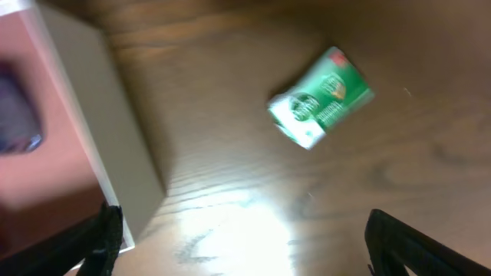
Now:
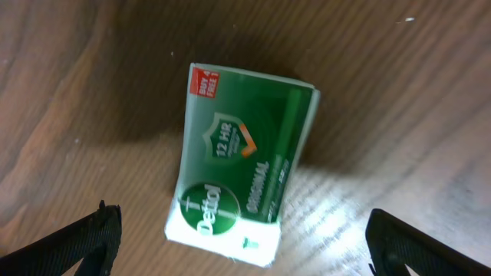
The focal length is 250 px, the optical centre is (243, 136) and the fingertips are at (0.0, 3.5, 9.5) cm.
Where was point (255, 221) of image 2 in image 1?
[318, 125]
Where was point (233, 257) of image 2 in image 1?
[293, 137]
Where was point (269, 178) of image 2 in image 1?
[336, 110]
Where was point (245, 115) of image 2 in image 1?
[346, 82]
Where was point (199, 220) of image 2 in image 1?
[294, 109]
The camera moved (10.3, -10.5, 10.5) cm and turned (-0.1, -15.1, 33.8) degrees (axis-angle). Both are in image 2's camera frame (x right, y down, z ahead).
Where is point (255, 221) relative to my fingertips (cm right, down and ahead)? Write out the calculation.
Match in image 1: (318, 125)
Lens distortion: small
Corrected for the turn = (318, 125) rotated by (0.1, 15.1, -33.8) degrees = (371, 58)
Shift in y = 58 − 221 = -163 px
Pixels from centre = 58 − 136 = -78 px
Depth = (focal length × move down − pixels from centre × move ahead) / shift = (250 × (-10.5) − (-78) × 10.5) / (-163) = (-2625 − (-819)) / (-163) = -1806 / (-163) = 11.1 cm
Right of the camera = (x − centre x) × depth / focal length = (255 − 243) × 11.1 / 250 = 0.5 cm
Down from the camera = (y − centre y) × depth / focal length = (221 − 136) × 11.1 / 250 = 3.8 cm
Offset = (right, down, depth) − fingertips = (0.5, 3.8, 11.1) − (0.0, 3.5, 9.5) = (0.5, 0.3, 1.6) cm
Between the fingers? maybe
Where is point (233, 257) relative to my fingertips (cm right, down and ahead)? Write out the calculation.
Match in image 1: (293, 137)
Lens distortion: small
Corrected for the turn = (293, 137) rotated by (0.1, 15.1, -33.8) degrees = (354, 86)
Shift in y = 86 − 257 = -171 px
Pixels from centre = 86 − 136 = -50 px
Depth = (focal length × move down − pixels from centre × move ahead) / shift = (250 × (-10.5) − (-50) × 10.5) / (-171) = (-2625 − (-525)) / (-171) = -2100 / (-171) = 12.3 cm
Right of the camera = (x − centre x) × depth / focal length = (233 − 243) × 12.3 / 250 = -0.5 cm
Down from the camera = (y − centre y) × depth / focal length = (257 − 136) × 12.3 / 250 = 6.0 cm
Offset = (right, down, depth) − fingertips = (-0.5, 6.0, 12.3) − (0.0, 3.5, 9.5) = (-0.5, 2.5, 2.8) cm
Between the fingers? no
